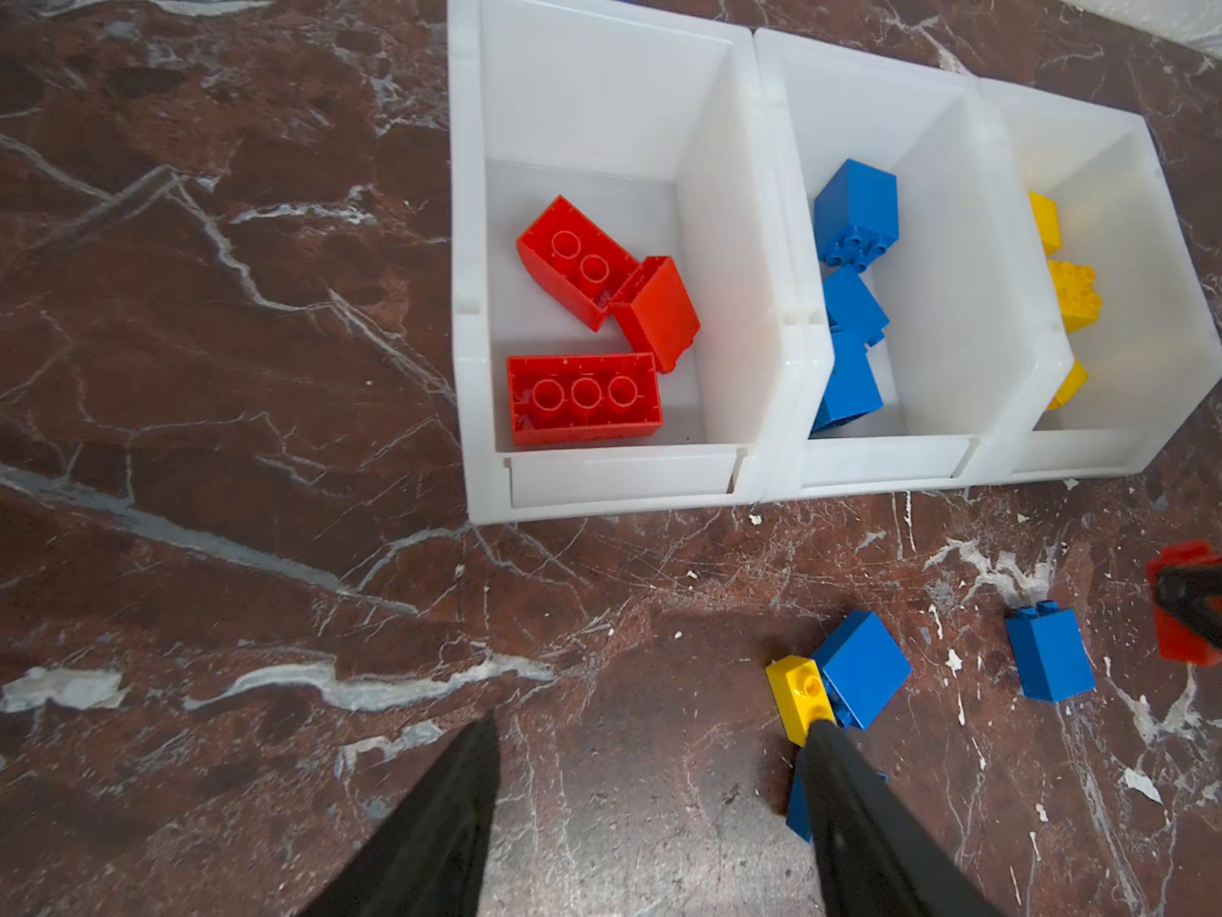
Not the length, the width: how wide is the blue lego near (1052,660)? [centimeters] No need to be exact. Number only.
4

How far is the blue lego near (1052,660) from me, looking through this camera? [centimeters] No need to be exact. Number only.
26

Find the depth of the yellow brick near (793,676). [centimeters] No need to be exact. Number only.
22

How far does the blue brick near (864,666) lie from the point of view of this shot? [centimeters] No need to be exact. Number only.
23

